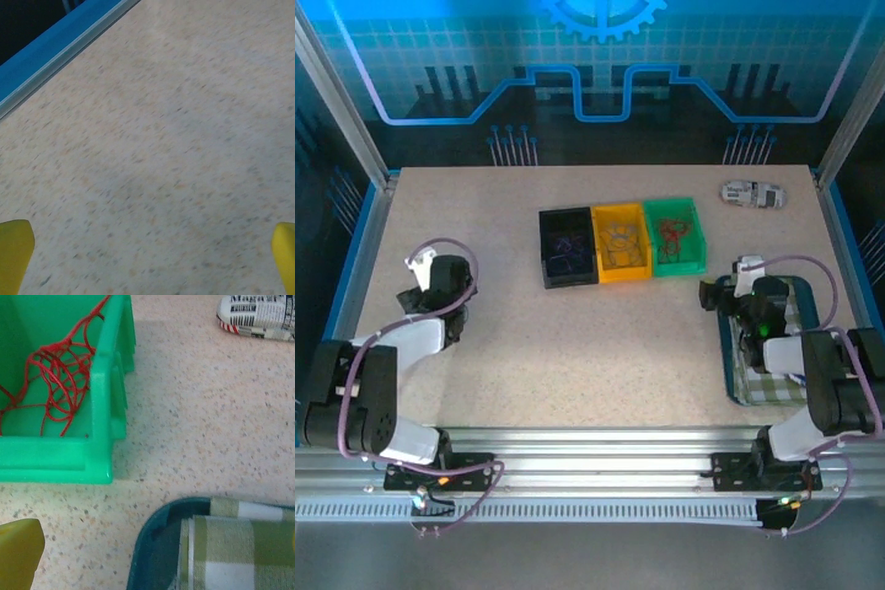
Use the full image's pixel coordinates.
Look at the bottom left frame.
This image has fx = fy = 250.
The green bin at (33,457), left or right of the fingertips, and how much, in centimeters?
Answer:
Left: 7.9 centimeters
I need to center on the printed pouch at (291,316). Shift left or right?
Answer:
Right
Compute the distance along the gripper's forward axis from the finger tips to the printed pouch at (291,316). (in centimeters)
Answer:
23.3 centimeters
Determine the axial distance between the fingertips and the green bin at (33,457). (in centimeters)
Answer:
6.0 centimeters
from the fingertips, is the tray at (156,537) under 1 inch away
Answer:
No
